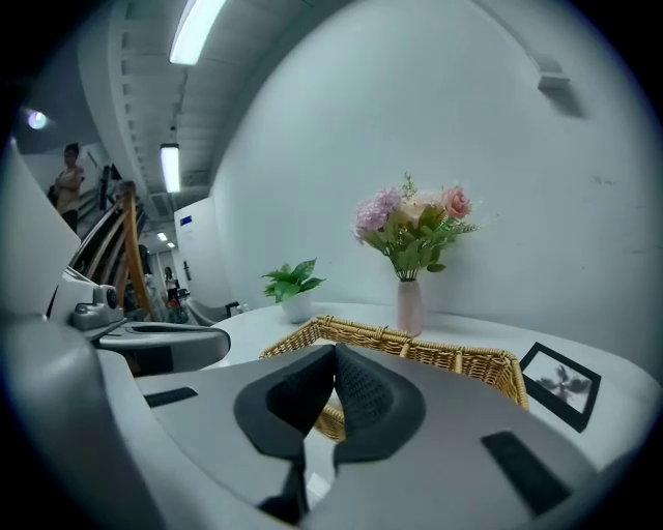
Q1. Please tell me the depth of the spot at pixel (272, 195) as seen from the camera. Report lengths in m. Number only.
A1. 0.785

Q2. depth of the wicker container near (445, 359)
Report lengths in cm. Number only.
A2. 15.6

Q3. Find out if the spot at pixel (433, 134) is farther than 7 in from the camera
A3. yep

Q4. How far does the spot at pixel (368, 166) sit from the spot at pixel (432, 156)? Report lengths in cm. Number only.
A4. 18.5

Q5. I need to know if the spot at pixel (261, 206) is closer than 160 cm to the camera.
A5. yep

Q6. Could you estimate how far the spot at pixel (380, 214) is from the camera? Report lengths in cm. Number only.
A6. 22.9

